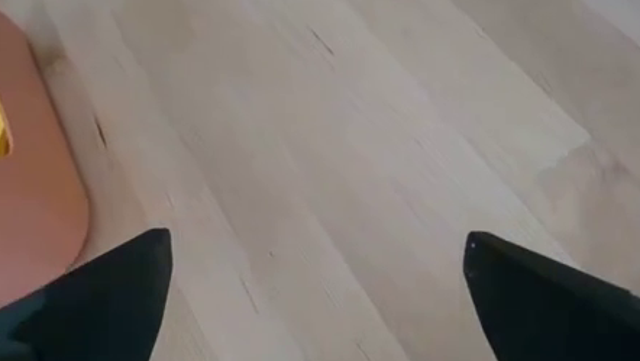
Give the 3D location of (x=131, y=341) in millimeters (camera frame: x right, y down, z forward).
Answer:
(-35, 30, 84)

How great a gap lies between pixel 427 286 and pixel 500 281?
15.1 centimetres

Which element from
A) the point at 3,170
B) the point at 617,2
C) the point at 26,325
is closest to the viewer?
the point at 26,325

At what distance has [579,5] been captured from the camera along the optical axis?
0.855 feet

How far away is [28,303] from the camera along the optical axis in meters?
0.065

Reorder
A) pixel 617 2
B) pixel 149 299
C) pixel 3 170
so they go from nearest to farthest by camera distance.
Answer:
pixel 149 299 → pixel 3 170 → pixel 617 2

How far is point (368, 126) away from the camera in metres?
0.271

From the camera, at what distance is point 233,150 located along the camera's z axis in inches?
11.34

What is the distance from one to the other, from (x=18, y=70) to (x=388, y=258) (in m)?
0.275

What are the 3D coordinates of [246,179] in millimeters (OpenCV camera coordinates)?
(-45, -1, 281)

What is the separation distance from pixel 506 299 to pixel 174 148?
0.813ft

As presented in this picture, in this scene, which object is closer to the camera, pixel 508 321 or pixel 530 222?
pixel 508 321

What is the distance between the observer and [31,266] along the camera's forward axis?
252 mm

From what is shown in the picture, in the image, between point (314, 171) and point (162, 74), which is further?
point (162, 74)

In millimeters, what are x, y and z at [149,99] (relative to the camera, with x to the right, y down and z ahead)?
(-119, -57, 313)

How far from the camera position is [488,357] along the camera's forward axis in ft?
0.746

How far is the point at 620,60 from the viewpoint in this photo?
249 millimetres

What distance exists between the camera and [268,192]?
0.903ft

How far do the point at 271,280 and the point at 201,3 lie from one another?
0.656 feet

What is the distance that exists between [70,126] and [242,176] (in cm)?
14.7

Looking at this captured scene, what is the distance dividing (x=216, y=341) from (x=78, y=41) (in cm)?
25.2

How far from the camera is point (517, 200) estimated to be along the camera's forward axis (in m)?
0.242

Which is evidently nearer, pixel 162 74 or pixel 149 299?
pixel 149 299
